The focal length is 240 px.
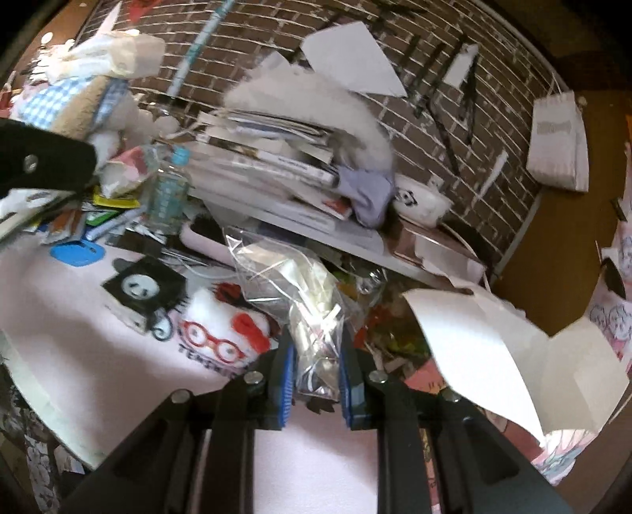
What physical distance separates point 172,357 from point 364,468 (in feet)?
0.579

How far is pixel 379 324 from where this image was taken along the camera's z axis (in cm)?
32.5

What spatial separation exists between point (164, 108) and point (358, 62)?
50.3cm

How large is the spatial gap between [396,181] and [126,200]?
411 millimetres

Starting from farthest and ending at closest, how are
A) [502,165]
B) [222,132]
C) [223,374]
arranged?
[502,165], [222,132], [223,374]

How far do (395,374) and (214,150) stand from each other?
0.417 meters

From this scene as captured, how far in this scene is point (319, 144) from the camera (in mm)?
369

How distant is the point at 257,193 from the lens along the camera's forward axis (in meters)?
0.309

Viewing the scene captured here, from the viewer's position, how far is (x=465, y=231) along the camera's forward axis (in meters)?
0.424

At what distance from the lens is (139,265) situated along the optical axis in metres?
0.184

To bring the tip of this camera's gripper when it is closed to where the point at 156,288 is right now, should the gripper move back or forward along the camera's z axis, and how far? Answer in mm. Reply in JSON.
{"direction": "forward", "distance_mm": 49}

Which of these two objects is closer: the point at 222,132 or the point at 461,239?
the point at 222,132

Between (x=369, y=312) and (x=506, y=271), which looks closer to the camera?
(x=369, y=312)

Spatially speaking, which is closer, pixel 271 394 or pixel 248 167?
pixel 271 394

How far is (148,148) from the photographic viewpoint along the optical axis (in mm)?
257

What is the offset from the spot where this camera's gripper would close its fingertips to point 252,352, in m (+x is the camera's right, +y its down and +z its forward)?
(-0.047, 0.024, 0.034)

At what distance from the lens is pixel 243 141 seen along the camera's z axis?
13.27 inches

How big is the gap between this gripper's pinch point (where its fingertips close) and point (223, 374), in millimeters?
95

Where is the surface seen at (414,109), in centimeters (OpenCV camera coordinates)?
(26.8, -42.8, 51.2)

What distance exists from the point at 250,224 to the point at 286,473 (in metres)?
0.294

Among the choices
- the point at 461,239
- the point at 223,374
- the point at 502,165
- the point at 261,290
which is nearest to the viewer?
the point at 261,290

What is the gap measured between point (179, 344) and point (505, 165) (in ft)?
2.874

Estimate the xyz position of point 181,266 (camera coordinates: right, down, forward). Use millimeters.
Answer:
(-152, -1, 243)

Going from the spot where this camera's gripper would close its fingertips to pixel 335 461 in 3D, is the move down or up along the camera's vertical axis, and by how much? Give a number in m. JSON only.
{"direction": "down", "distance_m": 0.110}

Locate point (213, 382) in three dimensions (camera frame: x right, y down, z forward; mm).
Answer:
(-77, 87, 156)

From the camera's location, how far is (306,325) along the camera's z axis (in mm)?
115

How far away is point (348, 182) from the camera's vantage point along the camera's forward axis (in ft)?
1.124
